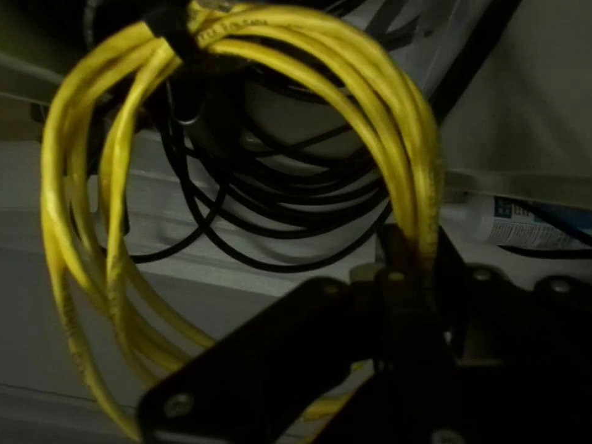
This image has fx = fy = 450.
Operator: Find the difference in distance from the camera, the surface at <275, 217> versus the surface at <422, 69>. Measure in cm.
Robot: about 5.2 cm
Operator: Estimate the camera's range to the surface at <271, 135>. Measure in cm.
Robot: about 31.4 cm
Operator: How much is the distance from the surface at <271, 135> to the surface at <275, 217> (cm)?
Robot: about 5.8 cm
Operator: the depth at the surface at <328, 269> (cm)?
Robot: about 33.9 cm
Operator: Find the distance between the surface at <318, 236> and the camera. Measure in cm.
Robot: about 33.5 cm
